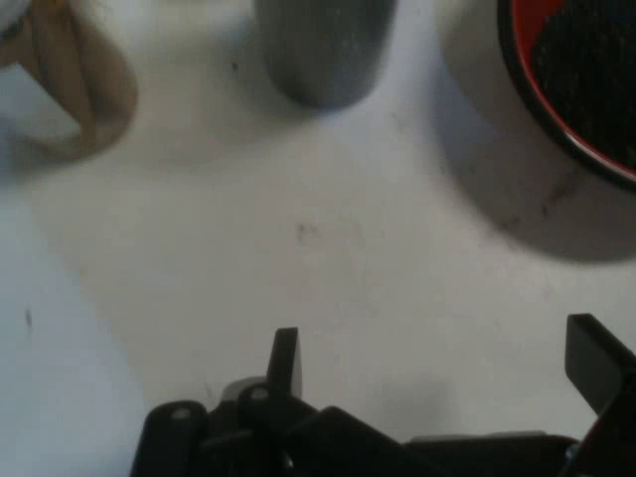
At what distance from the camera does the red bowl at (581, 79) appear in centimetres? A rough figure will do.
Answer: The picture puts the red bowl at (581, 79) at a depth of 28 cm.
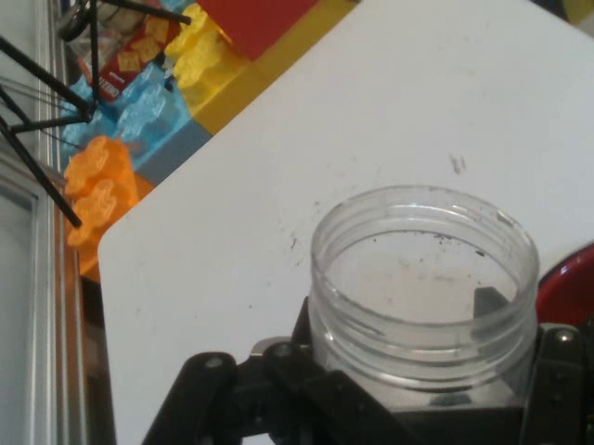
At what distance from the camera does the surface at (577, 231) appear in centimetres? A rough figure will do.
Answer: The picture puts the surface at (577, 231) at a depth of 41 cm.
